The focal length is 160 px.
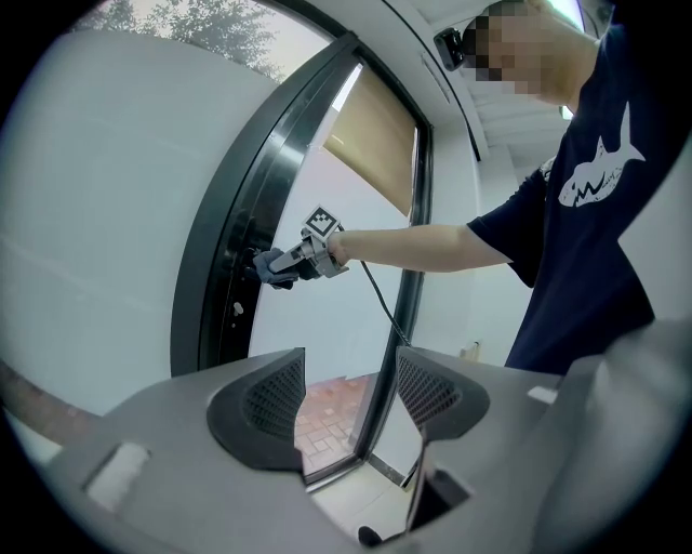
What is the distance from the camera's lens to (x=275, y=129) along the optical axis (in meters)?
0.336

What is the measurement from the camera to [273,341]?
1.412 ft

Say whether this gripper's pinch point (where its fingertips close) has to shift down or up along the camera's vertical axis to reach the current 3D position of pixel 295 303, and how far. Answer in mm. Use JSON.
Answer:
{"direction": "down", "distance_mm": 37}

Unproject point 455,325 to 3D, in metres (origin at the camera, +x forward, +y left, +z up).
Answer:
(0.711, -0.541, -0.258)

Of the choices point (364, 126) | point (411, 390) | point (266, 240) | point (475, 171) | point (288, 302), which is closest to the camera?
point (411, 390)

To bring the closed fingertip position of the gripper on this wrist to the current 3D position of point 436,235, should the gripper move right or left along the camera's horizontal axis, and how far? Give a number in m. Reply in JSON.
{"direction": "right", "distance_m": 0.166}

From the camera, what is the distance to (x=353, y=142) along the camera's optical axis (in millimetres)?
562

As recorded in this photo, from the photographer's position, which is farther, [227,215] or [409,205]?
[409,205]

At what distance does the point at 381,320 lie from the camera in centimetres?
75.0

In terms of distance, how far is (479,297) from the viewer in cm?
78.0

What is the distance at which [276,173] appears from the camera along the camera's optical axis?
382 millimetres

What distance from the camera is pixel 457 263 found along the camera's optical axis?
11.59 inches

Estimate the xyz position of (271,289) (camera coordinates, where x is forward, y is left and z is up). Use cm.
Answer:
(42.6, 20.9, -4.4)

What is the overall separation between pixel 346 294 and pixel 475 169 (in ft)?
3.811

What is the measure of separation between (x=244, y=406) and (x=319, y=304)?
495mm

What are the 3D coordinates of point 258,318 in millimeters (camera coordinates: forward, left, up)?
(402, 240, -122)

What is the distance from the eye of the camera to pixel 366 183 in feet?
2.078

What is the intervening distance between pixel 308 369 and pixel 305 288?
286 millimetres

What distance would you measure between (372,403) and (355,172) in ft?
3.819

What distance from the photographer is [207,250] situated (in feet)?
0.880

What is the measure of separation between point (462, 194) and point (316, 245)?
0.943 metres

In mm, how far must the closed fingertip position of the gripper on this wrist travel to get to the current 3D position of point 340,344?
531

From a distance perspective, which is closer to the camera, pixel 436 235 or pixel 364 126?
pixel 436 235

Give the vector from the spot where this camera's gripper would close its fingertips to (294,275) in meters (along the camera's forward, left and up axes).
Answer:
(0.262, 0.132, 0.049)

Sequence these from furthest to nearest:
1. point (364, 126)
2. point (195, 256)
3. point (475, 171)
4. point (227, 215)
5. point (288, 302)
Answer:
1. point (475, 171)
2. point (364, 126)
3. point (288, 302)
4. point (227, 215)
5. point (195, 256)

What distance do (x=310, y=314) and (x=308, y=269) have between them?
0.624ft

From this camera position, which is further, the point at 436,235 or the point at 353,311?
the point at 353,311
